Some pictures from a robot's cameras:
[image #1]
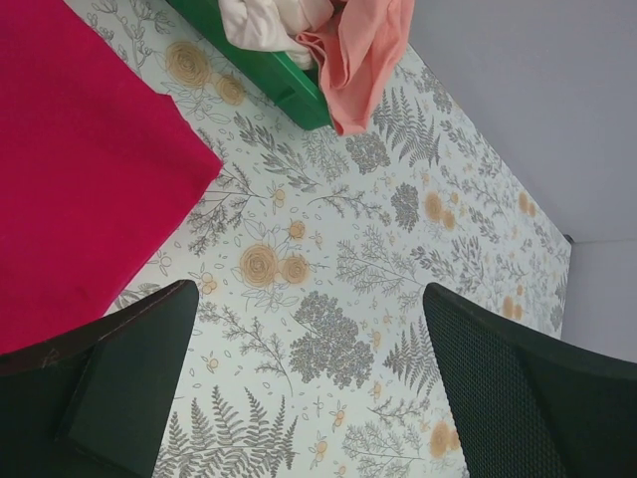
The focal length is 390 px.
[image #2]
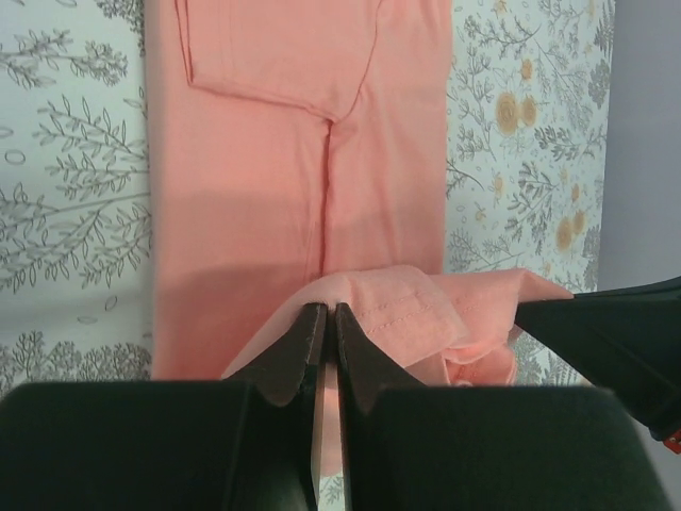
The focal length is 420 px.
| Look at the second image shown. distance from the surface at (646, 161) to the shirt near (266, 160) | 21 in. |
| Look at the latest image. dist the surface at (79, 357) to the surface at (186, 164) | 4 in. |
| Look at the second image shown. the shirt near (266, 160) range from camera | 9 in. |
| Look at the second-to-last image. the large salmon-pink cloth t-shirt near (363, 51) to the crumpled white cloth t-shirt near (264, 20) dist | 4 in. |
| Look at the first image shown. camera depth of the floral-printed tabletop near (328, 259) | 16 in. |
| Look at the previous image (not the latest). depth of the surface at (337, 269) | 17 in. |
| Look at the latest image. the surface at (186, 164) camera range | 8 in. |
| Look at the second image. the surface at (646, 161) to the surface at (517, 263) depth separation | 4 in. |
